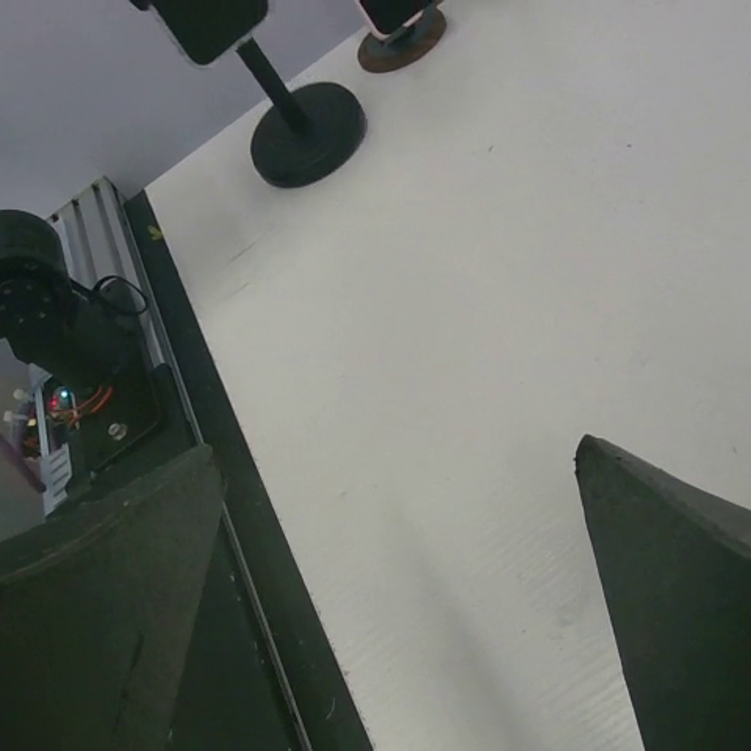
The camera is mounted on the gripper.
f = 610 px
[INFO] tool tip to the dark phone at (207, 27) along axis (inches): 14.0
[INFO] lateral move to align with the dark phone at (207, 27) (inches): left by 5.1
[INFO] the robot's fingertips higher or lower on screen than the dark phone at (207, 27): lower
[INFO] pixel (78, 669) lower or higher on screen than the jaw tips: lower
